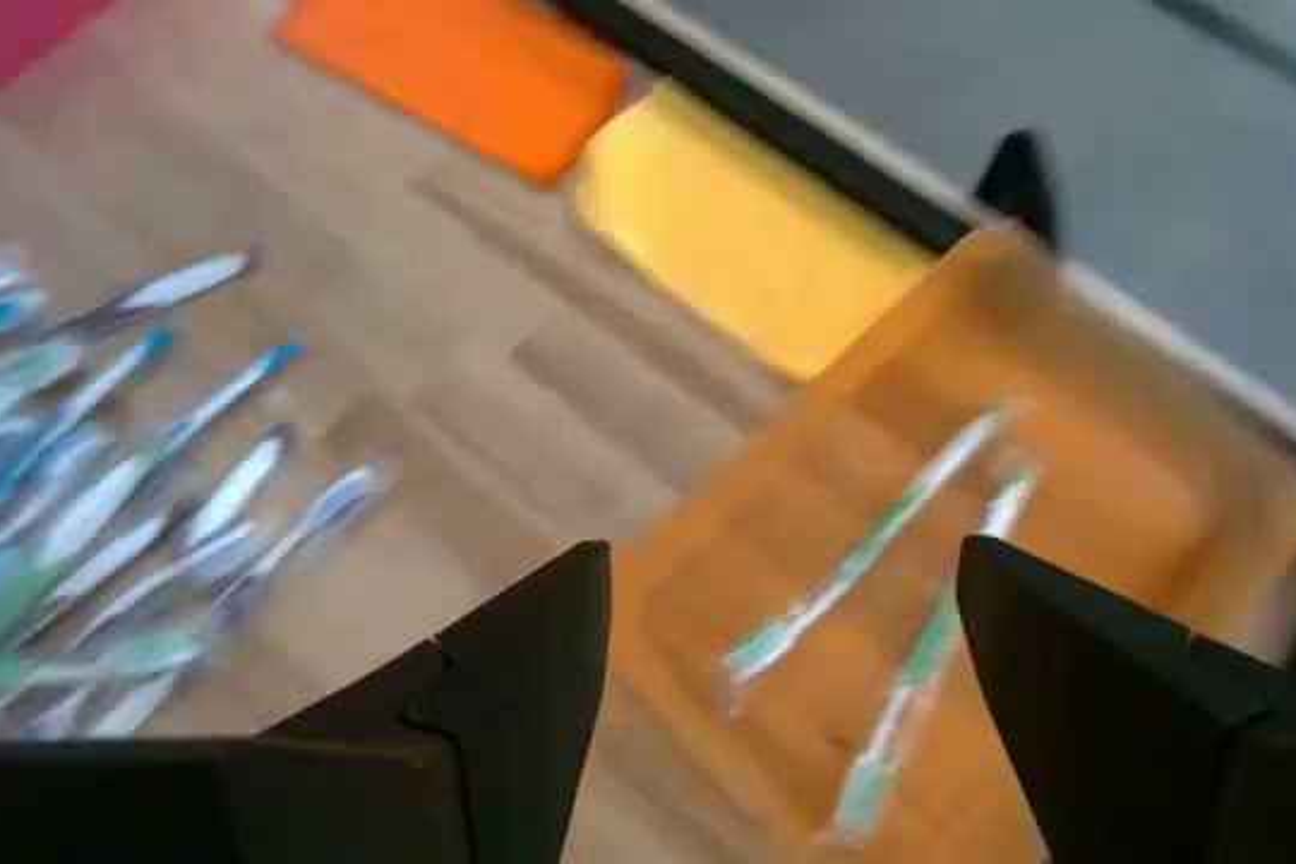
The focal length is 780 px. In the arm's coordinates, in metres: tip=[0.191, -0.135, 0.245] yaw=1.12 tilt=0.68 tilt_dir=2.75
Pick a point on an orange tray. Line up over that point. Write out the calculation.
Orange tray: pixel (1177, 512)
Going straight down, the gripper lands at: (777, 651)
Gap right in the picture ≈ 0.190 m
Gap up in the picture ≈ 0.063 m
Picture right, in the arm's axes = (cos(yaw), sin(yaw)) = (cos(1.12), sin(1.12)) = (0.436, 0.900)
Picture up, in the arm's axes = (-sin(yaw), cos(yaw)) = (-0.900, 0.436)
Move = gap right × picture right + gap up × picture up = 0.190 × (0.436, 0.900) + 0.063 × (-0.900, 0.436) = (0.026, 0.198) m
Target = tip + move = (0.191, -0.135) + (0.026, 0.198) = (0.217, 0.063) m
Distance to move = √(0.026² + 0.198²) = 0.200 m
Lined up to begin with (within 0.02 m)? 0.200 ≥ 0.02, so no
